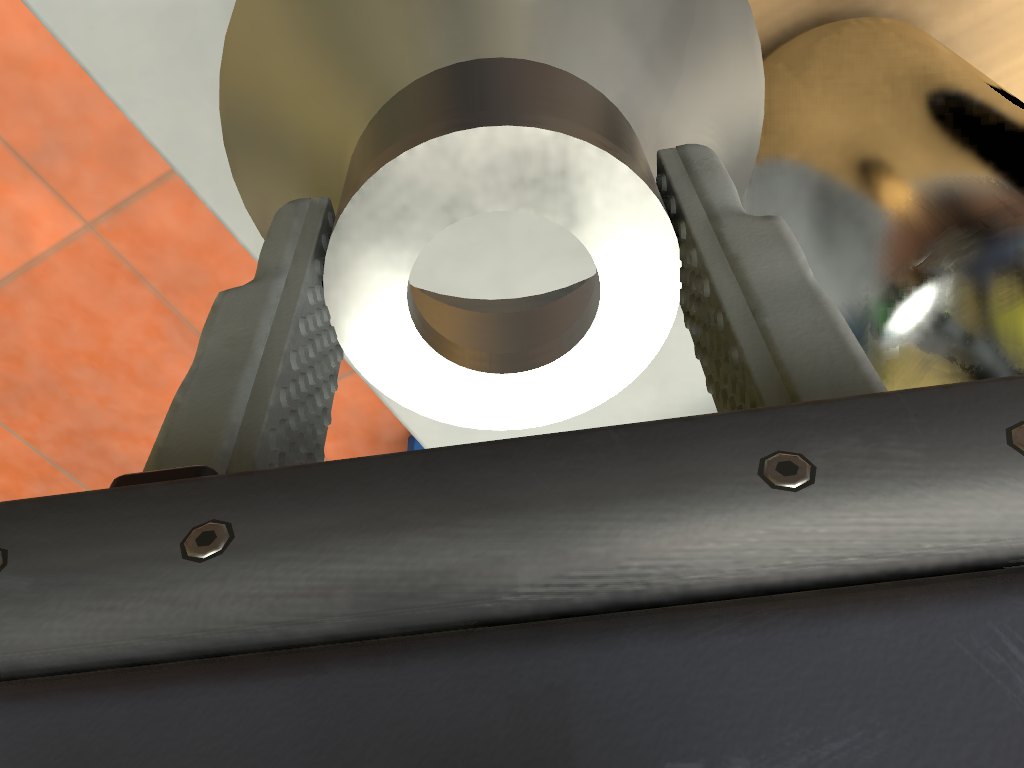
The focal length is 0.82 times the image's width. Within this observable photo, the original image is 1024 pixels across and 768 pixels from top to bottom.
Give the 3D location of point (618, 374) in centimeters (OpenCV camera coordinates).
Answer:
(1.9, -0.2, 15.3)

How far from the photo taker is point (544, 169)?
0.419ft

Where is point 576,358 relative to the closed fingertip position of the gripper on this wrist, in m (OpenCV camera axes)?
(0.014, 0.027, -0.010)

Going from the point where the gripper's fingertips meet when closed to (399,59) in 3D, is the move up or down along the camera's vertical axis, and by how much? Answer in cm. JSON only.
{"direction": "up", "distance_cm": 2.6}

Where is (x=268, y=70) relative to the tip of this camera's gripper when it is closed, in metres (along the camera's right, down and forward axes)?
(-0.045, -0.030, 0.006)

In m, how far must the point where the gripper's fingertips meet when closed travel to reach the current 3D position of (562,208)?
0.03

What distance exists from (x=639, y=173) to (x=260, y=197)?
0.10 metres

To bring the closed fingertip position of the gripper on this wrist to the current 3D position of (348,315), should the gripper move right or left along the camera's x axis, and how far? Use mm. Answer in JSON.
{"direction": "left", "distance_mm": 25}

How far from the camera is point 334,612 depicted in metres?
0.07

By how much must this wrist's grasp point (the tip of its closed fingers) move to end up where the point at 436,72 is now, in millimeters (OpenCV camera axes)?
(-11, -23, -15)

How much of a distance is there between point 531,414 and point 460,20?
0.233ft

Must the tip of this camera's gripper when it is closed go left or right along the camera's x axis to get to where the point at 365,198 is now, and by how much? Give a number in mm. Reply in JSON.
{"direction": "left", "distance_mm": 20}

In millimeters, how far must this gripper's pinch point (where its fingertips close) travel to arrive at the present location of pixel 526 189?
32

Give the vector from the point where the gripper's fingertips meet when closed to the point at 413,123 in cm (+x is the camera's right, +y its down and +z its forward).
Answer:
(-1.3, -0.9, -2.9)

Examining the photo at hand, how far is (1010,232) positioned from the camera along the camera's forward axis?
7.58 inches

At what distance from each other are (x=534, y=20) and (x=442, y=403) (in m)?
0.07

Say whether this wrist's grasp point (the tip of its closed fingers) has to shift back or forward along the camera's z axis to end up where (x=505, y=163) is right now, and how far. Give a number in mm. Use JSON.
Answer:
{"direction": "back", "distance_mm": 34}

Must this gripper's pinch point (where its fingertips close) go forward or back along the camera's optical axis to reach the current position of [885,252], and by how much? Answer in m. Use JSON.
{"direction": "forward", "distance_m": 0.053}

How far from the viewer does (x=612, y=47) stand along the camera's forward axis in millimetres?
152

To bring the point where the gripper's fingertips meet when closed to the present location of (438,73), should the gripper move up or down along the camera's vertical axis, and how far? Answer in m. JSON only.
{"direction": "up", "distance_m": 0.022}
